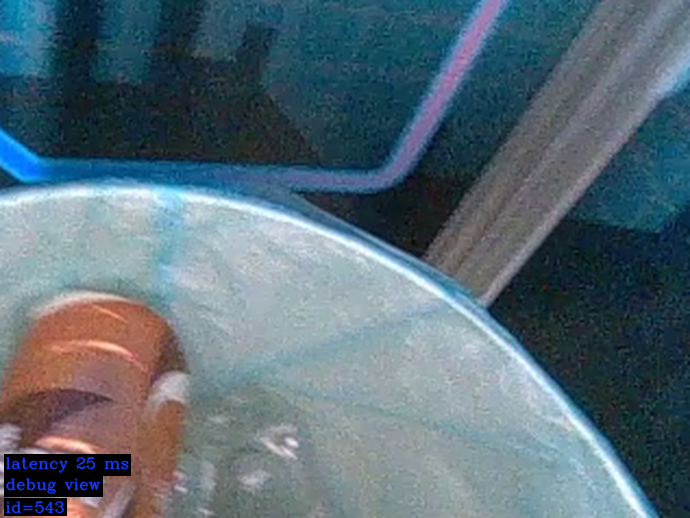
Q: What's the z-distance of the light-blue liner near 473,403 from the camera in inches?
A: 10.0
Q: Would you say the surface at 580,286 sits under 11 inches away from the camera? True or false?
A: false
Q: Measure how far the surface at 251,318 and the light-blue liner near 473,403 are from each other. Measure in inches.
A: 2.9
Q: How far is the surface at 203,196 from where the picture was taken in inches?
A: 9.6
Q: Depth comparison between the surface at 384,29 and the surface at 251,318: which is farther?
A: surface at 384,29
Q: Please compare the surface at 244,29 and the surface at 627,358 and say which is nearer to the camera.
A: surface at 244,29
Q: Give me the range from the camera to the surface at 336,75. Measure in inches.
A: 16.9
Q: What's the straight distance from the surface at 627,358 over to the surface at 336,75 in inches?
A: 8.7
